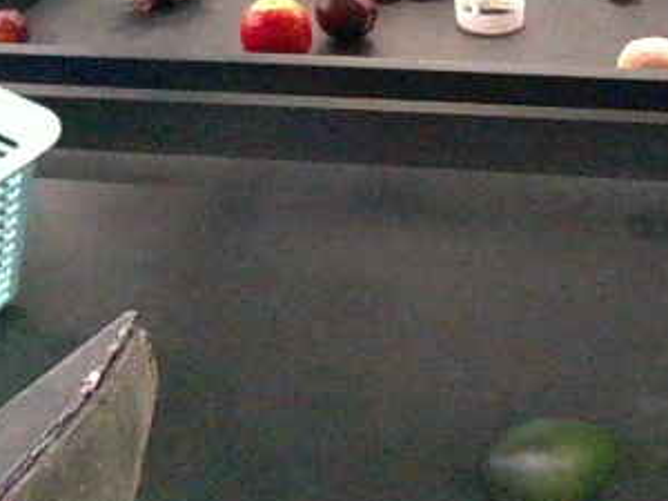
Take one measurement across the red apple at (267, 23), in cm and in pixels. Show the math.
Real size ≈ 8.8 cm
Opposite edges: (241, 23), (310, 23)
Apparent size = 310 - 241 = 69 px
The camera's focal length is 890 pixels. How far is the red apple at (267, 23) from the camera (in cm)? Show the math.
Depth = focal length × real size / apparent size = 890 × 8.8 / 69 = 113.5 cm
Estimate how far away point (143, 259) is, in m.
0.821
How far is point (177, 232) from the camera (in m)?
0.856
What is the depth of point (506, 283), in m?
0.786
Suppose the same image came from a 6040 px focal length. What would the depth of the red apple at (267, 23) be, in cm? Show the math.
Depth = focal length × real size / apparent size = 6040 × 8.8 / 69 = 770.3 cm
